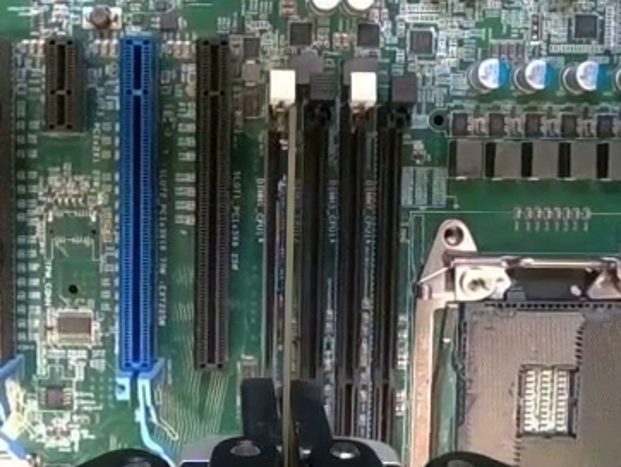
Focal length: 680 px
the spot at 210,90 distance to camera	179 mm
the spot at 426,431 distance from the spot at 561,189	79 mm
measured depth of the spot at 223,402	196 mm
